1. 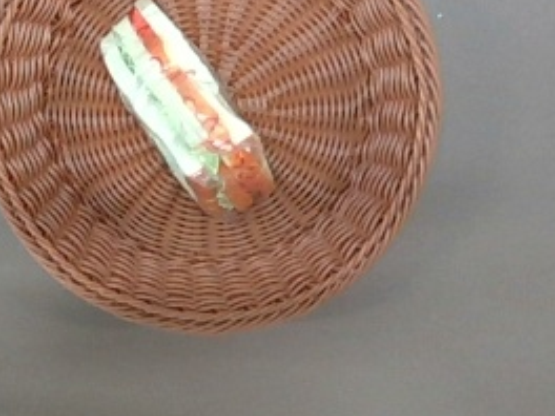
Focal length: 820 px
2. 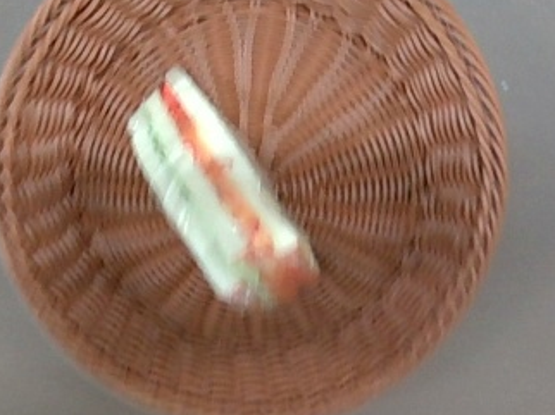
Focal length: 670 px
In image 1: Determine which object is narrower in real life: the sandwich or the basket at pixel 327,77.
The sandwich

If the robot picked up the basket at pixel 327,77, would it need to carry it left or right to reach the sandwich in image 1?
Left

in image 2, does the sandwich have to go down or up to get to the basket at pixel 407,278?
Down

